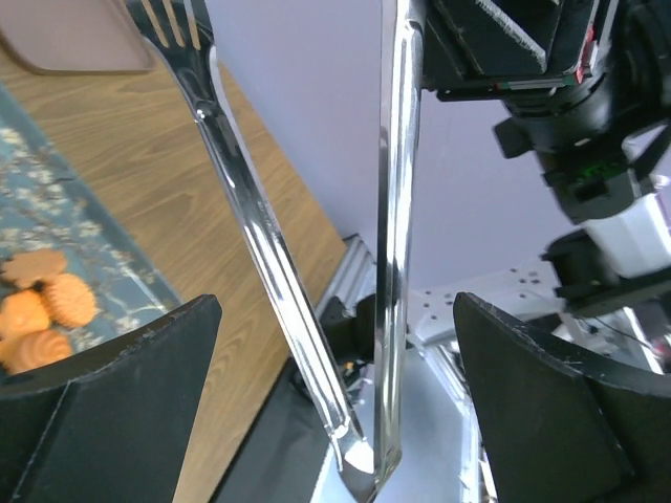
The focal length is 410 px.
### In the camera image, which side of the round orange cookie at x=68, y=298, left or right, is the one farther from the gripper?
Left

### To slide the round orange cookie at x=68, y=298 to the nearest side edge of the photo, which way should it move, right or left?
Left

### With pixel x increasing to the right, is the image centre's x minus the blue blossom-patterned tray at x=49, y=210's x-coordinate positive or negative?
Positive

